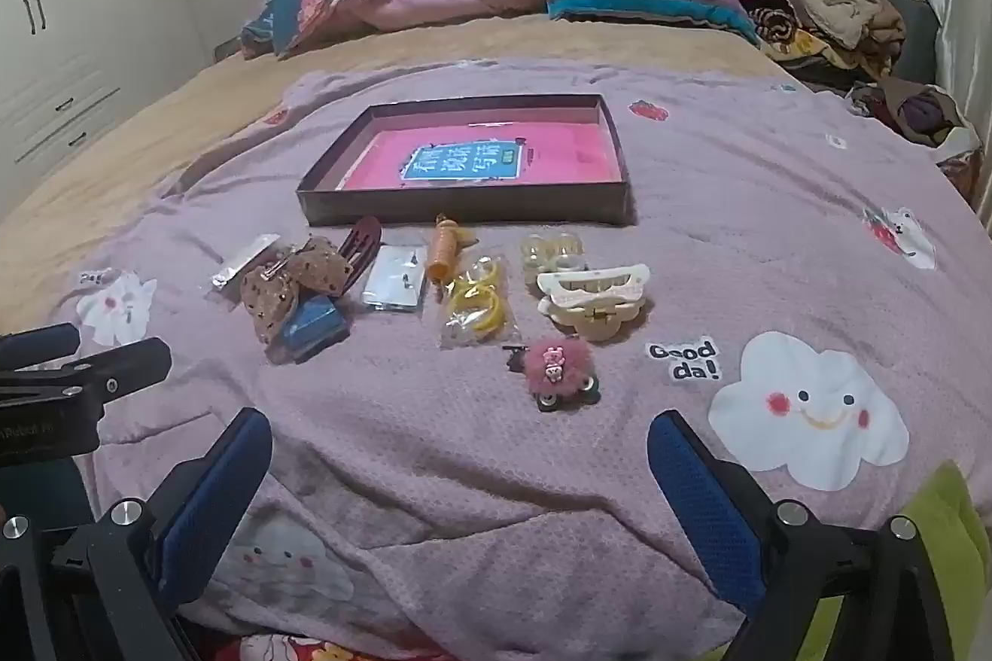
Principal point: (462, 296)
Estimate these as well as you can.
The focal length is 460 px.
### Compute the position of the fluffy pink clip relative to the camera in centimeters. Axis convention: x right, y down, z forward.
(5.4, 4.2, 24.7)

